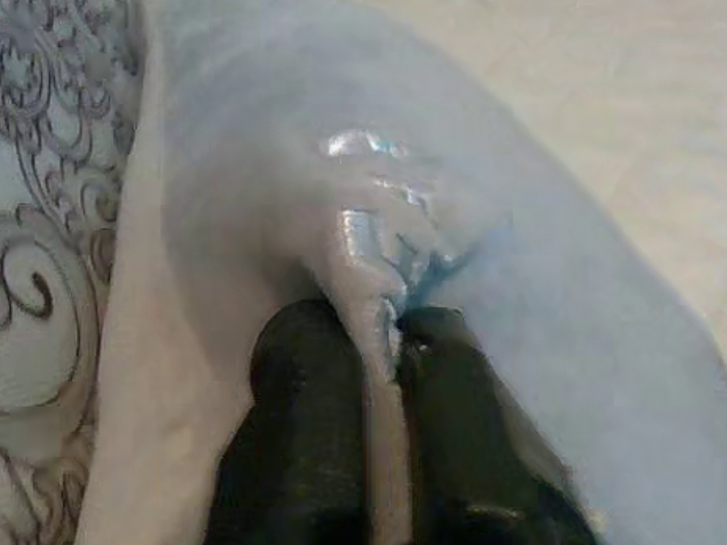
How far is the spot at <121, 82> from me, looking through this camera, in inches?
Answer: Approximately 9.6 in
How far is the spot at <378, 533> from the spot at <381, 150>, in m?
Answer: Approximately 0.068 m
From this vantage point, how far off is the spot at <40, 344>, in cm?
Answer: Approximately 15.0 cm
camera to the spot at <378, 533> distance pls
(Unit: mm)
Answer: Approximately 68 mm
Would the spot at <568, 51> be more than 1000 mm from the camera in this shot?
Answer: No
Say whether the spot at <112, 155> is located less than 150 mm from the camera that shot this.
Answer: No
